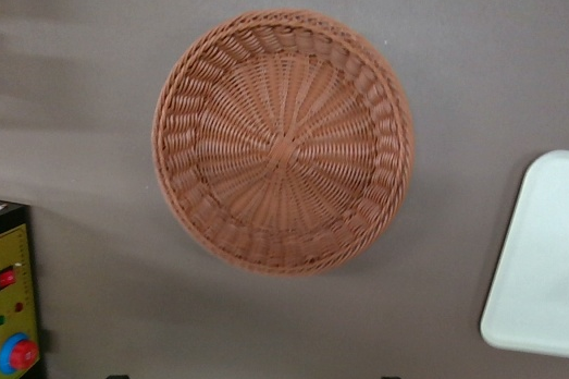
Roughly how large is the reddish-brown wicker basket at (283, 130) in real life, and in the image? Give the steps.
Actual size ≈ 28.8 cm
Edge pixels: (282, 10), (282, 273)
Size in pixels = 273 - 10 = 263 px
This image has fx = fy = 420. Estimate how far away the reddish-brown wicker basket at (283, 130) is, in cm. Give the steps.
Distance = focal length · actual size / size in pixels = 420 · 28.8 / 263 = 46.0 cm
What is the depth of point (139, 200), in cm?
56.8
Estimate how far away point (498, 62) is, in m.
0.46
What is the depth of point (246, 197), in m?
0.54
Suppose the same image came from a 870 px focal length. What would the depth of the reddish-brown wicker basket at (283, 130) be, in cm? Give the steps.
Distance = focal length · actual size / size in pixels = 870 · 28.8 / 263 = 95.3 cm
